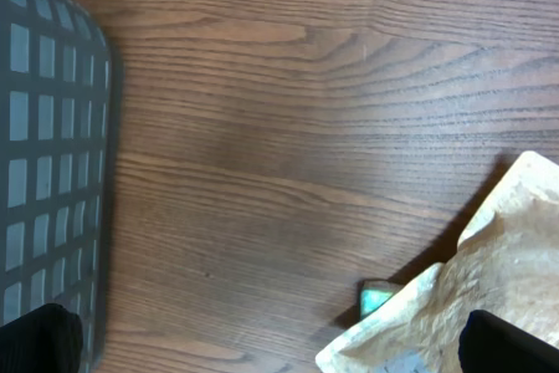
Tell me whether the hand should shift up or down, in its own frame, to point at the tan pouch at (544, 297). down
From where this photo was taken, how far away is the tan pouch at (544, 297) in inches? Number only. 8.9
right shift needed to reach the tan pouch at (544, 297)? Yes.
